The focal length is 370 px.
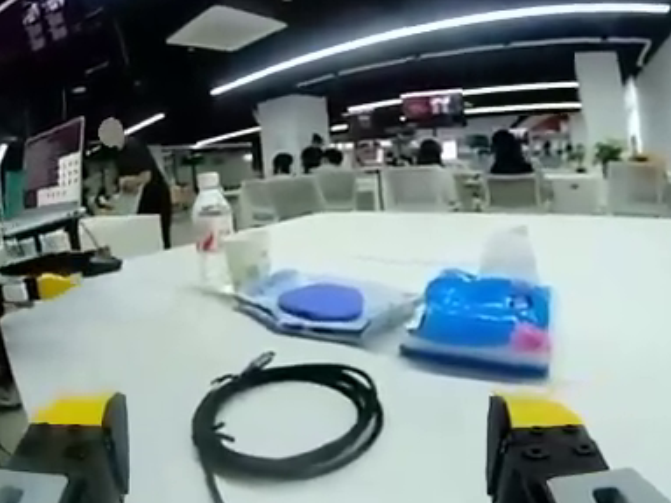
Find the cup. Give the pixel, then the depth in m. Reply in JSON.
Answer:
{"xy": [247, 260], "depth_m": 0.496}

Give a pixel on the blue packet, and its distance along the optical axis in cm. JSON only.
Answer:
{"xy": [479, 319], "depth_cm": 28.3}

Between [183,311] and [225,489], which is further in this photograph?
[183,311]

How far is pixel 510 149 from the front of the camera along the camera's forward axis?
10.069 ft

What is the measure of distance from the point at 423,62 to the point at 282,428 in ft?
18.421

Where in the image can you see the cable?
(289,425)

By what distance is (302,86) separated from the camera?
5193 millimetres

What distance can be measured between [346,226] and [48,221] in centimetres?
83.4

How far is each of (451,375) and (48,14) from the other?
1.184 m

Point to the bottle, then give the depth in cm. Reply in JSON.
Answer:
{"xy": [212, 230], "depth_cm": 52.1}

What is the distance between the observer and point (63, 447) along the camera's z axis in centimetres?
6.4

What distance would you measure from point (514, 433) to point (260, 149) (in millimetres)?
5499

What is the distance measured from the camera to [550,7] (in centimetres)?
315.2

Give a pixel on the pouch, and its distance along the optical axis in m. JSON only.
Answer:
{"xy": [319, 304], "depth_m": 0.431}

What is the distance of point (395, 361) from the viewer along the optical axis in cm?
31.7

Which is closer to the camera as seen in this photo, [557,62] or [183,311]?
[183,311]

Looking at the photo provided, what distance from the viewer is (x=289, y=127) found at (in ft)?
16.749

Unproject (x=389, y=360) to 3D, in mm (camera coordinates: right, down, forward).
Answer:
(50, 98, 322)

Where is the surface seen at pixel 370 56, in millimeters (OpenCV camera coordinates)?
(561, -2796, 4836)

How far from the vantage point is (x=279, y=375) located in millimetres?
295

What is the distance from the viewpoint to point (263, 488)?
7.02 inches
